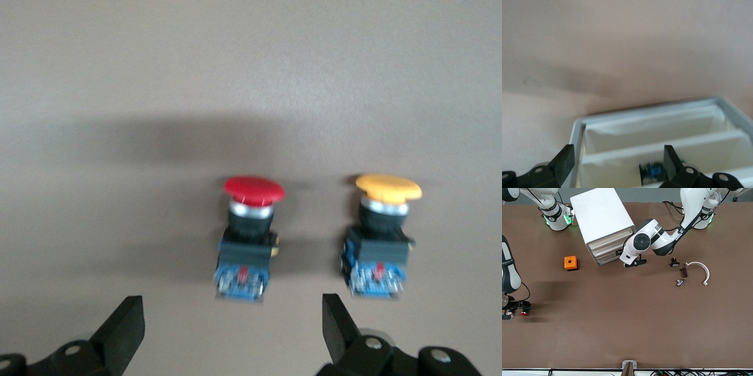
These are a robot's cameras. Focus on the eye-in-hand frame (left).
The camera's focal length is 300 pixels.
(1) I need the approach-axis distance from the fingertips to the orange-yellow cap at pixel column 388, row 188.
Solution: Close to 2.4 centimetres.
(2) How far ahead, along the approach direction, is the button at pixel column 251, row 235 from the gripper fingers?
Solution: The button at pixel column 251, row 235 is 3.1 centimetres ahead.
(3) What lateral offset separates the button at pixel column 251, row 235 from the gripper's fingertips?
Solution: Should be 1.0 centimetres right.
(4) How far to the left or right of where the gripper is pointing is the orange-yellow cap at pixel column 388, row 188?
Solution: Should be 9.3 centimetres right.
